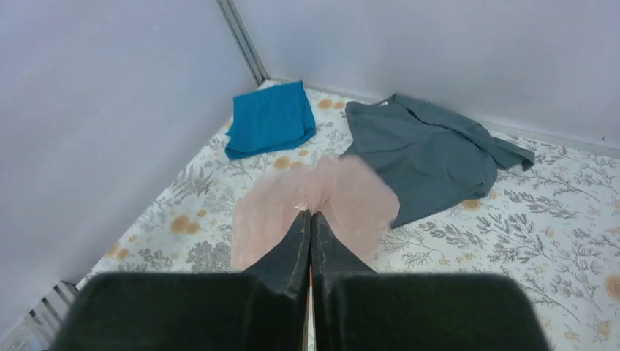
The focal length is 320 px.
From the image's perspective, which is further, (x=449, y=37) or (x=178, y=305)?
(x=449, y=37)

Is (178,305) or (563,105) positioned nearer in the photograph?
(178,305)

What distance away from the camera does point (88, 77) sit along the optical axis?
0.60 metres

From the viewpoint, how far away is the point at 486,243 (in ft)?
1.65

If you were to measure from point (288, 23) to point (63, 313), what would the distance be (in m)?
0.79

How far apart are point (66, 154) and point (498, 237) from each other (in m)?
0.81

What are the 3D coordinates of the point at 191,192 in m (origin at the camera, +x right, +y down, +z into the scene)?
(-0.288, 0.032, 0.746)

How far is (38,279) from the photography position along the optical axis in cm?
65.0

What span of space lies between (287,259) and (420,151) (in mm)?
552

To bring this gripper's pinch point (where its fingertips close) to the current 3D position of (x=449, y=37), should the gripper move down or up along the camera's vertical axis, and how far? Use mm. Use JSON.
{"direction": "up", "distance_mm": 271}

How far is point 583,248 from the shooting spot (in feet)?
1.52

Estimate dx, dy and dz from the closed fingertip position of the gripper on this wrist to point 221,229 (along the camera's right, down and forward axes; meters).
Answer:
(-0.189, 0.086, 0.508)

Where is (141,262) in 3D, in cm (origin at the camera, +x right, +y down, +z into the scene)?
(-36.2, 17.5, 66.2)

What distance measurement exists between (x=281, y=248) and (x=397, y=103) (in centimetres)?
67.7

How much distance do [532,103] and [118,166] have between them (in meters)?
0.85

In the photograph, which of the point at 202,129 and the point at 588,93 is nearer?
the point at 588,93

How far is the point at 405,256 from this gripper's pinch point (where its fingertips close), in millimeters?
422

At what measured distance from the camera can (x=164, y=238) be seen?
682mm

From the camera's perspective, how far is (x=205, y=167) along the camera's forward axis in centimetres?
78.4

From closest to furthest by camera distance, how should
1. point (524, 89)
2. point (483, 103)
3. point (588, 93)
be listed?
point (588, 93) < point (524, 89) < point (483, 103)

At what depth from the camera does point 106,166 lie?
685 millimetres

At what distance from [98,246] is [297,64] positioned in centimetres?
65.9

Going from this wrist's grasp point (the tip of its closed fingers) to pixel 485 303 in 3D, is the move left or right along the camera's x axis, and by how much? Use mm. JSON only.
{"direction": "right", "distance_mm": 18}

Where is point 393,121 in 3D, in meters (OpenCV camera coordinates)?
(0.172, -0.124, 0.675)

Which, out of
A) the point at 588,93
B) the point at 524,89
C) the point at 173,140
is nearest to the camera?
the point at 588,93

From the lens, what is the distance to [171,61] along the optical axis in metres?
0.73

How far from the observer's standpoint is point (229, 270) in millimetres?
594
